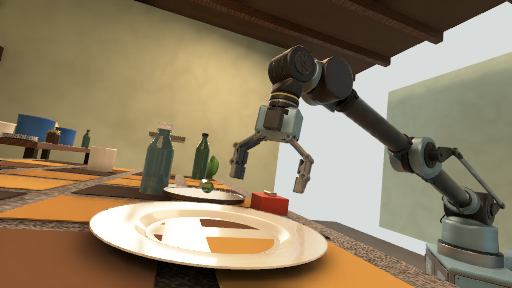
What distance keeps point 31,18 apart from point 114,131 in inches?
69.33

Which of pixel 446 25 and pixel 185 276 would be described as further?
pixel 446 25

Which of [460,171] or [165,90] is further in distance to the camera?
[460,171]

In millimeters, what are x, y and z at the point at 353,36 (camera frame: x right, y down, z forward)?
(1525, -1681, 3604)

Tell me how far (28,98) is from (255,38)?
3.337 m

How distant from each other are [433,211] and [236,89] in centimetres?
406.5

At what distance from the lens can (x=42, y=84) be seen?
3001 mm

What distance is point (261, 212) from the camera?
1.288 ft

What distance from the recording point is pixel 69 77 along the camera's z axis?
310.1cm

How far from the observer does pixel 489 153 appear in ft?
11.408

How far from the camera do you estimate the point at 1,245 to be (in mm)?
174

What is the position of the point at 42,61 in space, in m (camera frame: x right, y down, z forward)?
(-2.796, -1.080, 3.018)

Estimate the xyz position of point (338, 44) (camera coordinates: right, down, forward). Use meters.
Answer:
(1.325, -1.598, 3.700)

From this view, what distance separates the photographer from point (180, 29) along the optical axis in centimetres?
361.1

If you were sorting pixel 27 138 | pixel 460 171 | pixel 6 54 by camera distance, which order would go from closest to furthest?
pixel 27 138, pixel 6 54, pixel 460 171

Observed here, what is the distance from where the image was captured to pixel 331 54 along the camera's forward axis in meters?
4.200

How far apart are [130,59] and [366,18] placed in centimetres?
339.3

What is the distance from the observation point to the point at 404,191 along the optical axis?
15.275 ft

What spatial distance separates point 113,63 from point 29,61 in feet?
3.114

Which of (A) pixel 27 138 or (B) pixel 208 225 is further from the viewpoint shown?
(A) pixel 27 138

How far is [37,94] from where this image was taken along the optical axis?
2.977 m

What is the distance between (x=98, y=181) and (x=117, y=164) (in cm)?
298.5

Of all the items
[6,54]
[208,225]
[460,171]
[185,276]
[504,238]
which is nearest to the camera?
[185,276]
